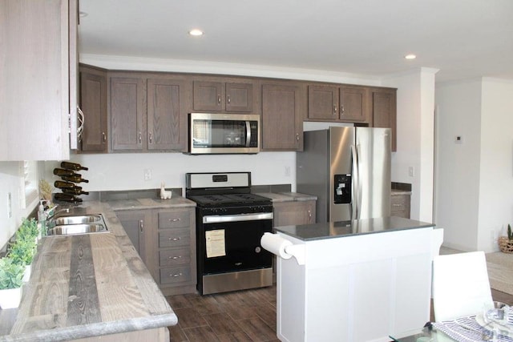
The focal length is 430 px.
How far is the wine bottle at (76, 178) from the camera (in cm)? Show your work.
Edge pixels: (61, 179), (87, 179)
Physical size ≈ 23.8 cm
Size in the image = 87 - 61 = 26 px
Depth = focal length * physical size / size in the image = 430 * 23.8 / 26 = 393.6 cm
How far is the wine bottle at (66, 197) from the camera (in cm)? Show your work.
Edge pixels: (53, 196), (82, 199)
Physical size ≈ 27.2 cm
Size in the image = sqrt((82 - 53)^2 + (199 - 196)^2) = 29 px
Depth = focal length * physical size / size in the image = 430 * 27.2 / 29 = 403.3 cm
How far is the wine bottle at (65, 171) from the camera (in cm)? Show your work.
Edge pixels: (53, 171), (75, 173)
Physical size ≈ 20.2 cm
Size in the image = sqrt((75 - 53)^2 + (173 - 171)^2) = 22 px
Depth = focal length * physical size / size in the image = 430 * 20.2 / 22 = 394.8 cm
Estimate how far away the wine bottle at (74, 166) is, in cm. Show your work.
Edge pixels: (60, 163), (88, 169)
Physical size ≈ 26.3 cm
Size in the image = sqrt((88 - 60)^2 + (169 - 163)^2) = 29 px
Depth = focal length * physical size / size in the image = 430 * 26.3 / 29 = 390.0 cm
